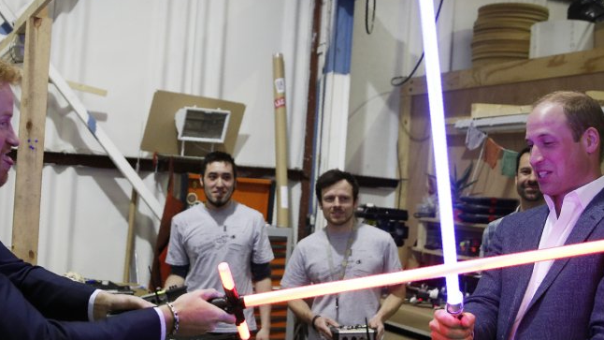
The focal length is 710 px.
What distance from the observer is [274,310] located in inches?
203

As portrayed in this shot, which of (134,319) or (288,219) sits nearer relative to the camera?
(134,319)

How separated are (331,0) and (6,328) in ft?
16.4

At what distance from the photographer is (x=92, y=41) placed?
16.9 feet

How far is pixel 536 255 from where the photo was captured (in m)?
1.42

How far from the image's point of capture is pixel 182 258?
4.24 meters

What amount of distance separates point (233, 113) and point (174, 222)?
139 cm

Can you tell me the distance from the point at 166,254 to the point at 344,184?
1.43 meters

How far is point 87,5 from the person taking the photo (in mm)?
5159

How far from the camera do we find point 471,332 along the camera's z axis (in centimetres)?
149

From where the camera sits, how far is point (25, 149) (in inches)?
132

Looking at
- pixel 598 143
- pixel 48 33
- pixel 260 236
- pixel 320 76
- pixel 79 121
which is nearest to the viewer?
pixel 598 143

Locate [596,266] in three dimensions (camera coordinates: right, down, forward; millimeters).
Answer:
(704, 231, 1703)

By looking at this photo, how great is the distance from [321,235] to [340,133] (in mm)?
2046

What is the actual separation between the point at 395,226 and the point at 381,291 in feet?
2.53

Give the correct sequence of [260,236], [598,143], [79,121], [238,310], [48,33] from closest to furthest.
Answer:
[238,310] < [598,143] < [48,33] < [260,236] < [79,121]

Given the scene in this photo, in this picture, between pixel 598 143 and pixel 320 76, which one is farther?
pixel 320 76

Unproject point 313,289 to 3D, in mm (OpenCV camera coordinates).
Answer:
(22, 231, 1355)

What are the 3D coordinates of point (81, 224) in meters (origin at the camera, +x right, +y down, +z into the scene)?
(-1.61, 0.40, 5.10)

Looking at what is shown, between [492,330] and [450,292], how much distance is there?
1.82 feet

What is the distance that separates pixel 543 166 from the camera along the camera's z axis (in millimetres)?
1821

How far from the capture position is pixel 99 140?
496cm

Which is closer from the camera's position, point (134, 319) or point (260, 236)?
point (134, 319)
